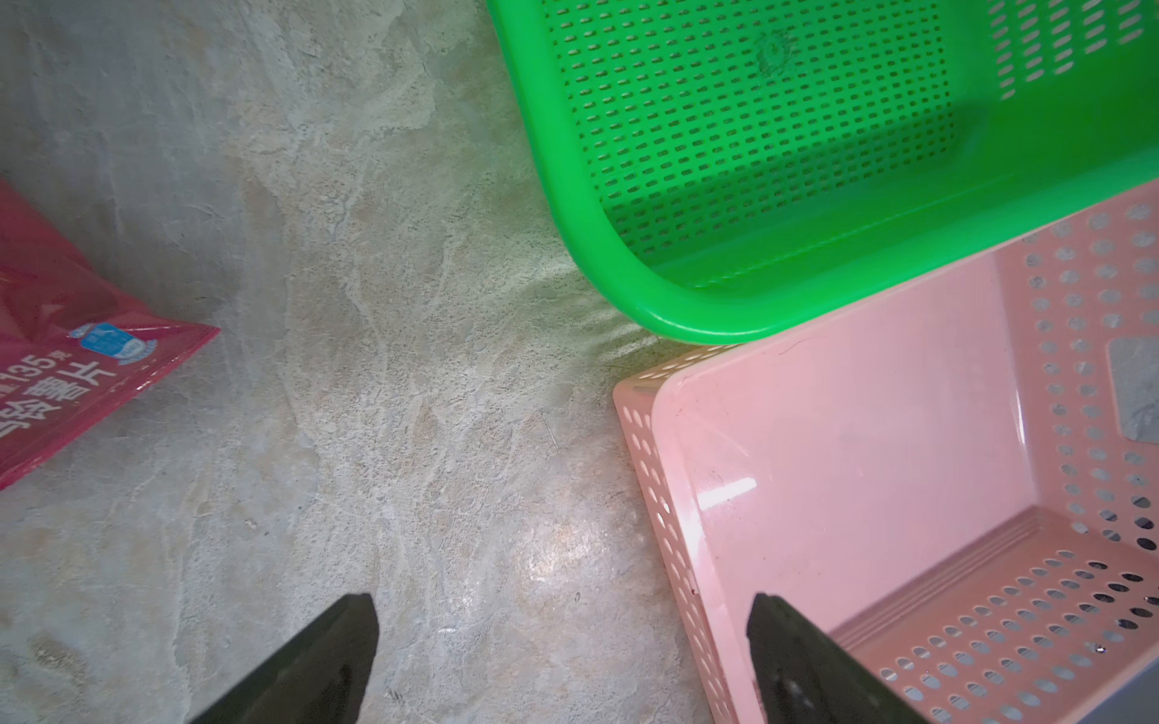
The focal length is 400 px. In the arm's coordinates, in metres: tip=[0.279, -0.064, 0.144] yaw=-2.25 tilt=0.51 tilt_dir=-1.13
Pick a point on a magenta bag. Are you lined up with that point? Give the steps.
Magenta bag: at (86, 348)
Spot straight below the gripper: (508, 471)
Gap right in the picture: about -0.146 m
Gap up in the picture: about 0.060 m
Picture right, in the arm's axes = (cos(yaw), sin(yaw)) = (cos(-2.25), sin(-2.25)) = (-0.628, -0.778)
Picture up, in the arm's axes = (-sin(yaw), cos(yaw)) = (0.778, -0.628)
Move = gap right * picture right + gap up * picture up = -0.146 * (-0.628, -0.778) + 0.060 * (0.778, -0.628) = (0.138, 0.076) m
Target = tip + move = (0.279, -0.064) + (0.138, 0.076) = (0.417, 0.012) m
Distance to move = sqrt(0.138^2 + 0.076^2) = 0.158 m
Lined up (within 0.02 m)? 0.158 >= 0.02, so no
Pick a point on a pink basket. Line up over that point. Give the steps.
Pink basket: at (899, 466)
Spot straight below the gripper: (508, 471)
Gap right in the picture: about 0.272 m
Gap up in the picture: about -0.010 m
Picture right, in the arm's axes = (cos(yaw), sin(yaw)) = (cos(-2.25), sin(-2.25)) = (-0.628, -0.778)
Picture up, in the arm's axes = (-sin(yaw), cos(yaw)) = (0.778, -0.628)
Move = gap right * picture right + gap up * picture up = 0.272 * (-0.628, -0.778) + (-0.010) * (0.778, -0.628) = (-0.179, -0.205) m
Target = tip + move = (0.279, -0.064) + (-0.179, -0.205) = (0.100, -0.269) m
Distance to move = sqrt((-0.179)^2 + (-0.205)^2) = 0.272 m
Lined up before the move (within 0.02 m)? 0.272 >= 0.02, so no
